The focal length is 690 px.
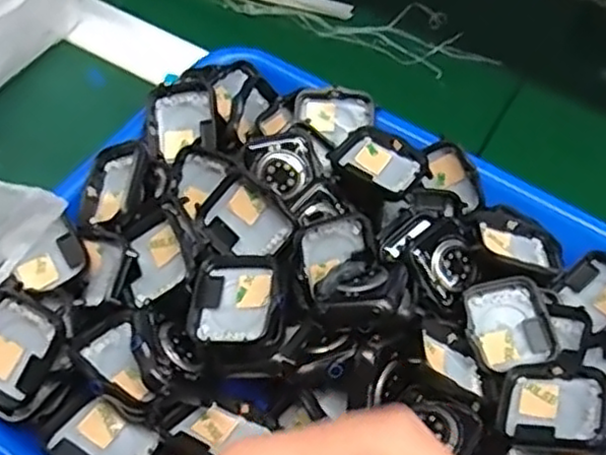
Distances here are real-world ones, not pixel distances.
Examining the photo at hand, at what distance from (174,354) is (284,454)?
0.122 meters

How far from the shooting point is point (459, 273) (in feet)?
1.047

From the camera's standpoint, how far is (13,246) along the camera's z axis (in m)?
0.312

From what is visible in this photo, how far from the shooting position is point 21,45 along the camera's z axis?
41.4 centimetres

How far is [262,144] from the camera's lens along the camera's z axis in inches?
13.42

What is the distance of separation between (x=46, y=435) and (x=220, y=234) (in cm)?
11.5

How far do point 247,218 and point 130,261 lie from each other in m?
0.058

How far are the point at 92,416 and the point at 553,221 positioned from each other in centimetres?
23.9

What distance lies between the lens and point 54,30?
0.430m

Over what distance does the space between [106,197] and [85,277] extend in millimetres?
51

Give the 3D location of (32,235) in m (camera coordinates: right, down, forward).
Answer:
(-0.121, 0.004, 0.315)

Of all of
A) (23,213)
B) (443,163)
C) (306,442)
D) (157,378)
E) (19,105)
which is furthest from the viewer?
(19,105)

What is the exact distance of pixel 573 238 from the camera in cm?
34.0

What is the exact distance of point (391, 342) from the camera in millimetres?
294

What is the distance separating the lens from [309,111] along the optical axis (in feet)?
1.226

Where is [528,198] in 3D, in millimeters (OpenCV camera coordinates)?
(116, -15, 349)

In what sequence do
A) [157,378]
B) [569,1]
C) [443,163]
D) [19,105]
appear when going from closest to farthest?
[157,378] → [443,163] → [19,105] → [569,1]

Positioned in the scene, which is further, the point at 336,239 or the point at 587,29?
the point at 587,29

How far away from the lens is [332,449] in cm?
17.3

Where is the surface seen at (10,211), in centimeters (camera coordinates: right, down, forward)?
(-12.7, -0.7, 30.7)

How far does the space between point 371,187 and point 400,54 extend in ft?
0.463

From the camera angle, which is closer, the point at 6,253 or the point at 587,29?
the point at 6,253

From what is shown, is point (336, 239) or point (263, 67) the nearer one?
point (336, 239)
